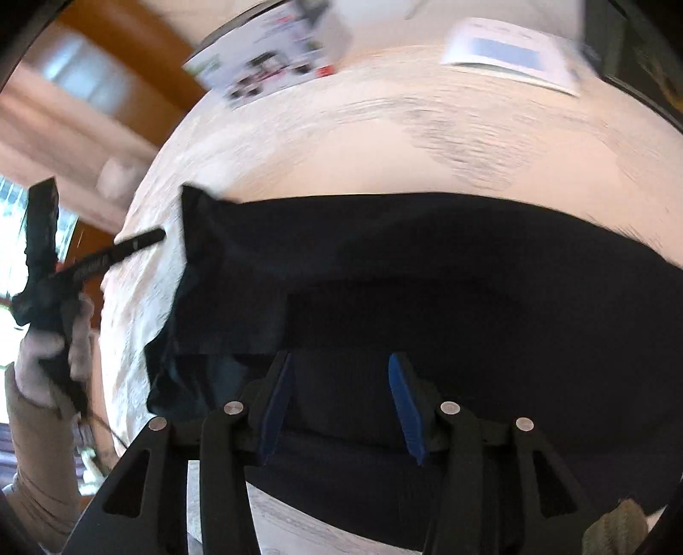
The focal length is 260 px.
Relative to the camera, pixel (224,321) sits at a depth of 22.9 cm.
The 3D distance between pixel (262,153) and pixel (337,255) comes to 18.6 cm.
Depth-wise, of pixel (262,153) and pixel (284,316), the nearer is pixel (284,316).
